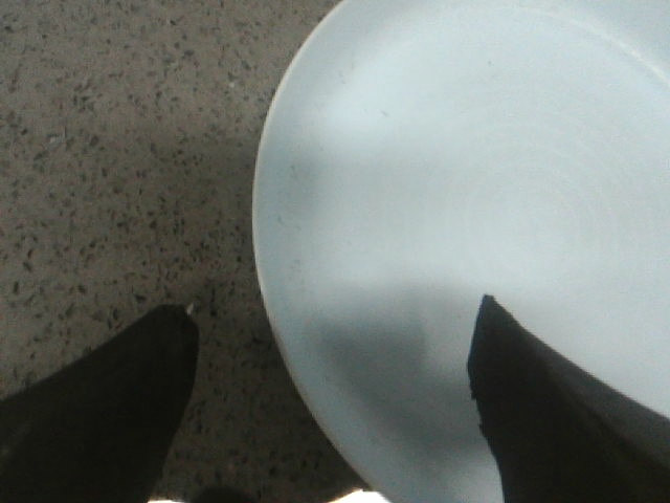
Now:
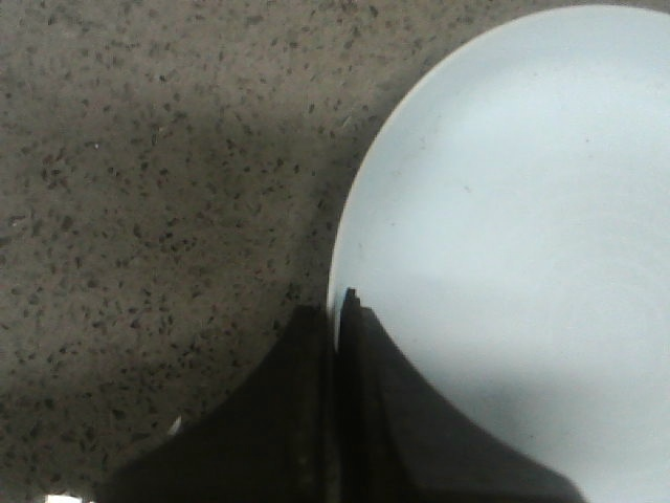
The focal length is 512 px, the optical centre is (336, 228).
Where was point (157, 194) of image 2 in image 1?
[170, 119]
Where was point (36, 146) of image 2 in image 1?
[66, 78]
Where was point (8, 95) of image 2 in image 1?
[43, 37]
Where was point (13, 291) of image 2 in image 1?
[49, 198]
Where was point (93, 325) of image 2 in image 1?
[117, 227]
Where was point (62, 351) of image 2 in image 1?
[91, 248]
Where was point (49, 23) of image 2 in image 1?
out of view
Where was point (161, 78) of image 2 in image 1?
[172, 22]
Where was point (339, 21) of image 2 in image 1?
out of view
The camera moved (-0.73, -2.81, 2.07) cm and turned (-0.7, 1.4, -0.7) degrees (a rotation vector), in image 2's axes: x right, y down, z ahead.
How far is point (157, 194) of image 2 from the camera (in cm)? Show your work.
In image 1: (170, 119)
Lens distortion: small
With the camera's turn undone = (170, 119) rotated by (0.7, -1.4, 0.7) degrees = (157, 109)
Shift in y = 109 - 194 = -85 px
Pixels from centre = 109 - 228 = -119 px
Depth = (focal length × move down - pixels from centre × move ahead) / shift = (512 × (-2.81) - (-119) × 2.07) / (-85) = (-1438.72 - (-246.33)) / (-85) = -1192.39 / (-85) = 14.0 cm
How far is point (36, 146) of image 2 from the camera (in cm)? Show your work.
In image 1: (66, 78)
Lens distortion: small
With the camera's turn undone = (66, 78) rotated by (0.7, -1.4, 0.7) degrees = (51, 66)
Shift in y = 66 - 146 = -80 px
Pixels from centre = 66 - 228 = -162 px
Depth = (focal length × move down - pixels from centre × move ahead) / shift = (512 × (-2.81) - (-162) × 2.07) / (-80) = (-1438.72 - (-335.34)) / (-80) = -1103.38 / (-80) = 13.8 cm
